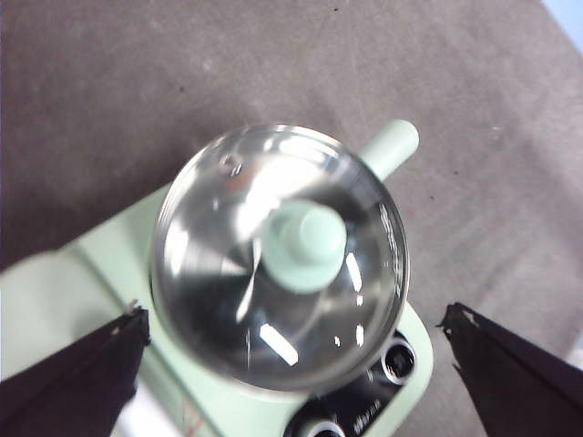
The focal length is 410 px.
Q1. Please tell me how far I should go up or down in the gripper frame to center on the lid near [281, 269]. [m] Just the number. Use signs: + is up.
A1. -0.031

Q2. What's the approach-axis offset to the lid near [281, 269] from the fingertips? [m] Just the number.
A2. 0.090

